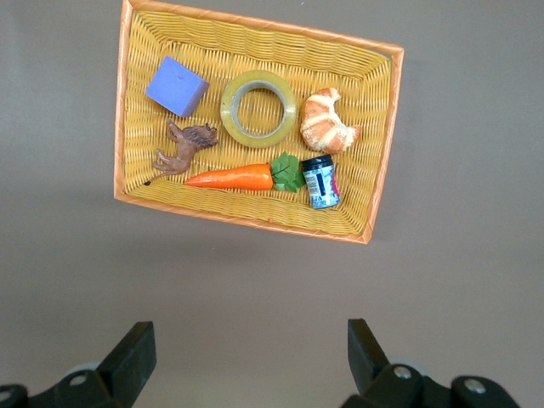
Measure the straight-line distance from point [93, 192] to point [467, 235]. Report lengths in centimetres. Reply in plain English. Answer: Estimated: 63.0 cm.
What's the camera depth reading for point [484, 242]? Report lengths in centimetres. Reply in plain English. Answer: 54.8 cm or so.
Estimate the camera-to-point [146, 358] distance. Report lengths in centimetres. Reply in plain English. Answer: About 13.9 cm.
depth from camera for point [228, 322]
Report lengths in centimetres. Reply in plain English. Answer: Somewhere near 57.9 cm.
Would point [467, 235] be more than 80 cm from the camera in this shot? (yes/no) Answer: no
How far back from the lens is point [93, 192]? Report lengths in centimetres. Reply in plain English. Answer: It's 54.8 cm away.
